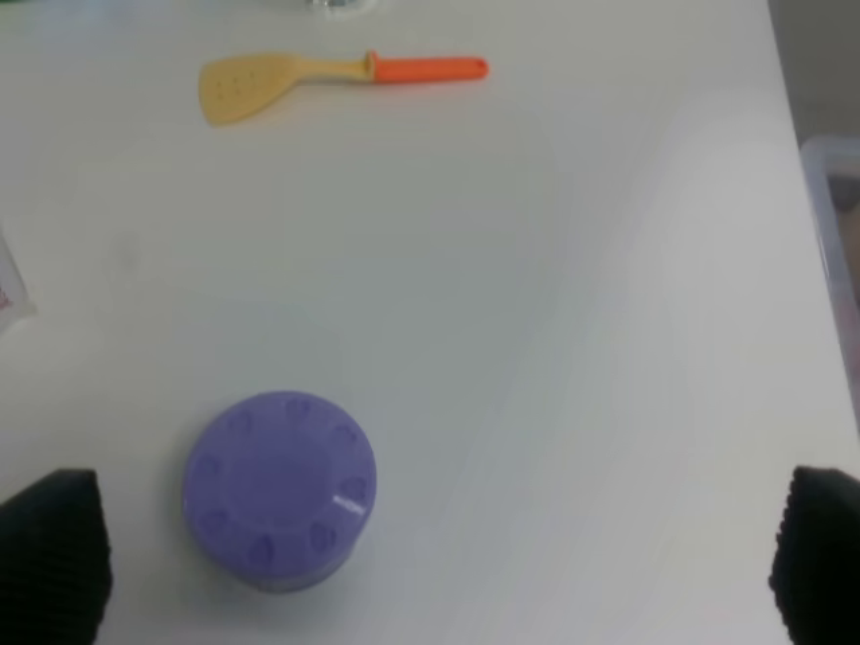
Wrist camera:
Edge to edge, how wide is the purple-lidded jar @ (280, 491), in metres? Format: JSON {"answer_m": 0.075}
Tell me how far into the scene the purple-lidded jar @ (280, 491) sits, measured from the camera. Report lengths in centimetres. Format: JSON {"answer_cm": 32.4}
